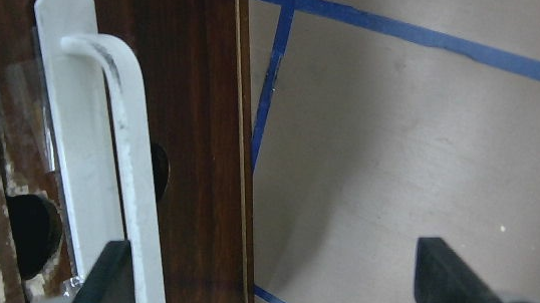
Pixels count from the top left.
<question>In the gripper's camera frame: up or down to point at the handle @ x=77, y=54? Reply in plain English.</question>
<answer>Up, in the image.</answer>
<question>For alignment with the handle @ x=77, y=54, what lateral step should the arm take in centimetres? Reply in plain English.</question>
<answer>Close to 8 centimeters left.</answer>
<question>How far forward along the gripper's axis does the handle @ x=77, y=54 sit relative to the gripper's fingertips in centimetres? Reply in plain English.</question>
<answer>About 4 centimeters along the axis.</answer>
